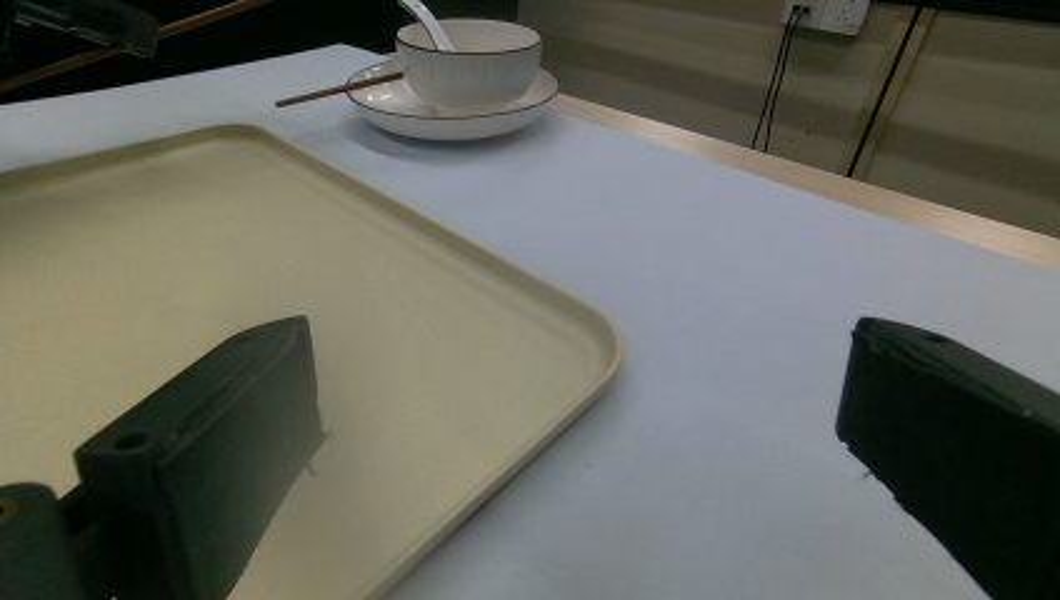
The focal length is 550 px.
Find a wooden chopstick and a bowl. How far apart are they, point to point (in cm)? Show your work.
Wooden chopstick: pixel (368, 81), depth ≈ 44.9 cm
Bowl: pixel (473, 81), depth ≈ 41.1 cm
Difference across the image ≈ 9.2 cm
Depth difference = 44.9 - 41.1 = 3.8 cm
Distance = √(difference across the image² + depth difference²) = √(9.2² + 3.8²) = 10.0 cm
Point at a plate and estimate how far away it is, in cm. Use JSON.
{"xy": [436, 128], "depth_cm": 40.7}
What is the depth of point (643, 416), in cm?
22.6
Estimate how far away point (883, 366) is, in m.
0.083
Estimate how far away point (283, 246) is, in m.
0.312
